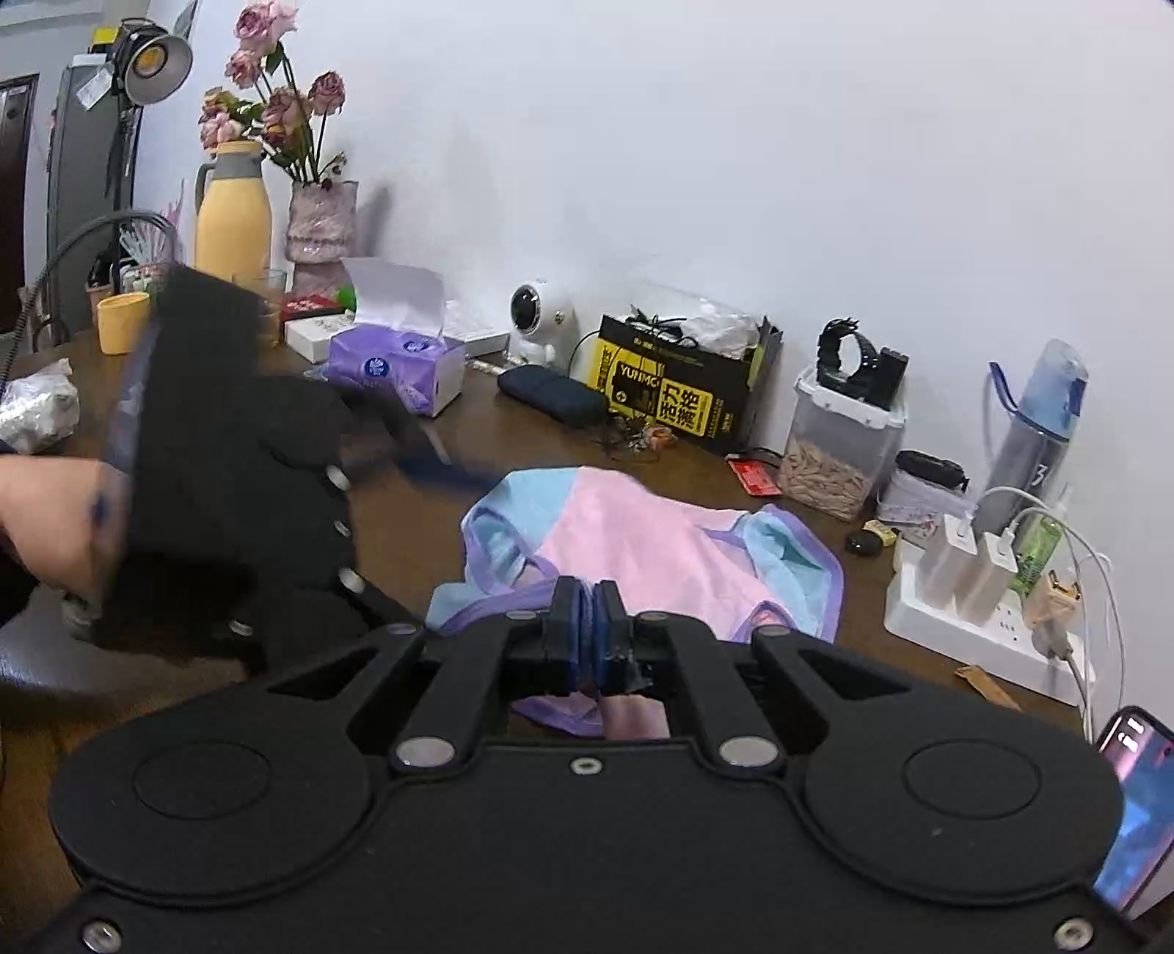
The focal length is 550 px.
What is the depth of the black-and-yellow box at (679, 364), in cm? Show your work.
Real size ≈ 19.9 cm
Edges: (599, 336), (761, 393)
Apparent size = √((761 − 599)² + (393 − 336)²) = 172 px
Distance = focal length × real size ÷ apparent size = 550 × 19.9 ÷ 172 = 63.6 cm
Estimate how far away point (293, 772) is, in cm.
4.6
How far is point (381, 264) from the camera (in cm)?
51.6
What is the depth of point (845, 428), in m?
0.490
